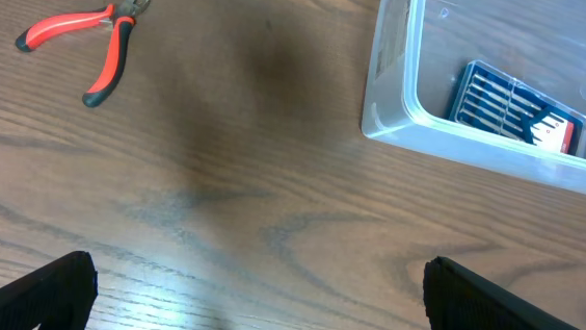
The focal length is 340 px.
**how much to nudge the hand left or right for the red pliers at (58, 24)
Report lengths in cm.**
left 16.6 cm

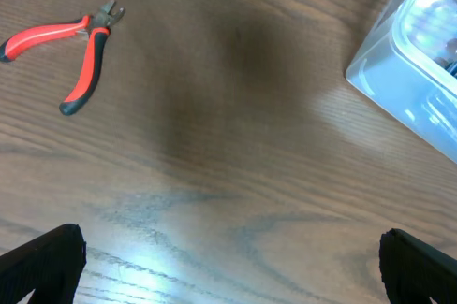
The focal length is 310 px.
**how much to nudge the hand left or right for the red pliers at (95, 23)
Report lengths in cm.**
left 12.4 cm

